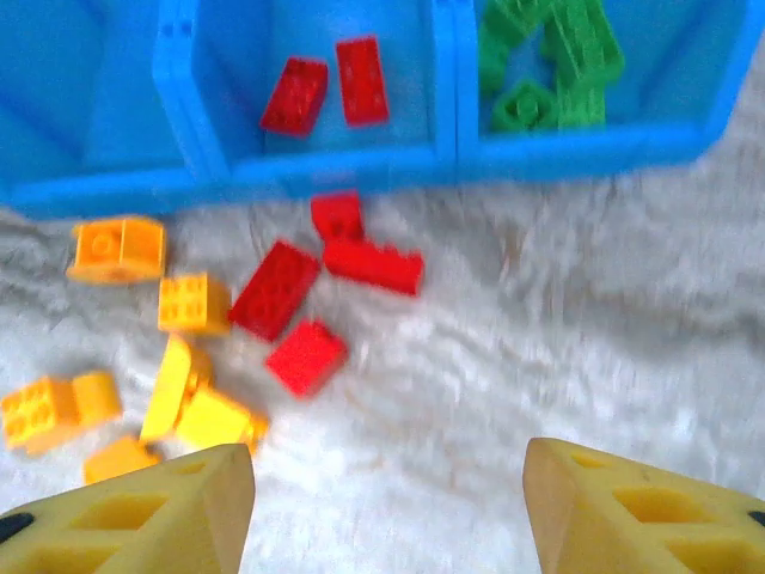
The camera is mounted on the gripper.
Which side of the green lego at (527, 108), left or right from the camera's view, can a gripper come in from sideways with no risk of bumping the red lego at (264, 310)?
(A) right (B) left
(A)
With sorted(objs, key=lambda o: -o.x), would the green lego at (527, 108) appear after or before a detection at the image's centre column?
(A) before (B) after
(A)
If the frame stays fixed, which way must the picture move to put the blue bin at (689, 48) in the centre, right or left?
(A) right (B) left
(B)
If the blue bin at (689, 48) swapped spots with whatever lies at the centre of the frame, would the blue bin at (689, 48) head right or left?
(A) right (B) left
(B)
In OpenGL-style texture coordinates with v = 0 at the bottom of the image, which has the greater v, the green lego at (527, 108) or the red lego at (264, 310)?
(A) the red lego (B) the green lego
(B)
